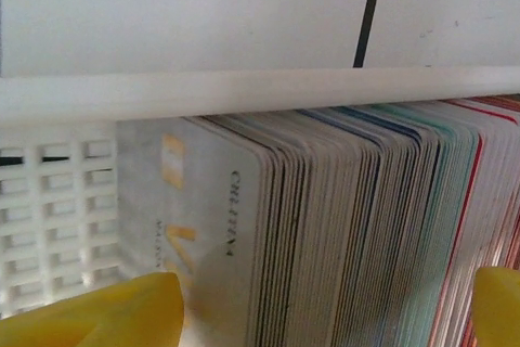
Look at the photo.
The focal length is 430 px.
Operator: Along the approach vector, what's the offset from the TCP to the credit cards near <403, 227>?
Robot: Looking down the gripper's axis, the fingertips are behind the credit cards near <403, 227> by 0.5 cm.
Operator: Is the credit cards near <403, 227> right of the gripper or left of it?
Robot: The side of the gripper that the credit cards near <403, 227> is on is the right.
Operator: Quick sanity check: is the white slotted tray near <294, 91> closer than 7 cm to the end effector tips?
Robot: yes
